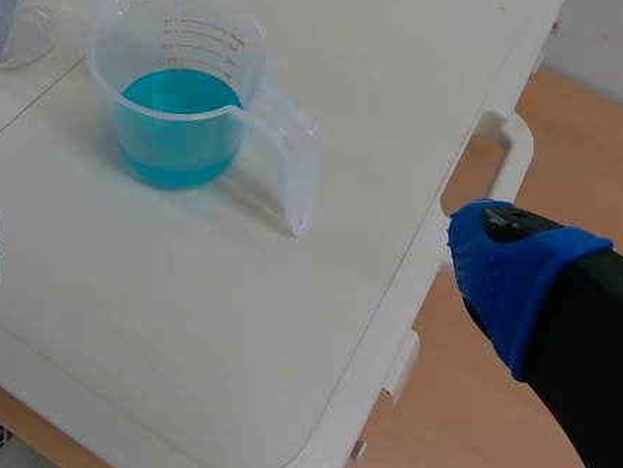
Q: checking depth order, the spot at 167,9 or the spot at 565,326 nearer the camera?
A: the spot at 565,326
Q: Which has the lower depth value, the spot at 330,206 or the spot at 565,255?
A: the spot at 565,255
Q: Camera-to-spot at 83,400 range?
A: approx. 0.272 m
